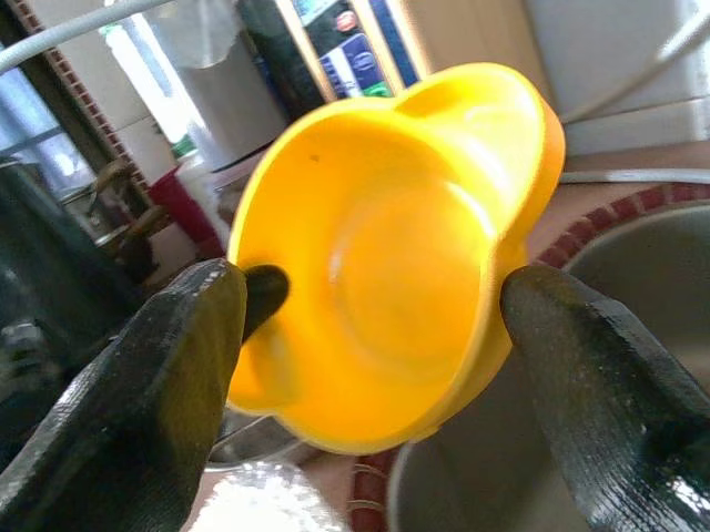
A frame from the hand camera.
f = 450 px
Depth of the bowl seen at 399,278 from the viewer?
16.9cm
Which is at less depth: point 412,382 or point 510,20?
Point 412,382
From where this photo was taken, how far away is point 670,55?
33.5cm
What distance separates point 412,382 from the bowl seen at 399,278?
3.9cm
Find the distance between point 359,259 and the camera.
18.1cm
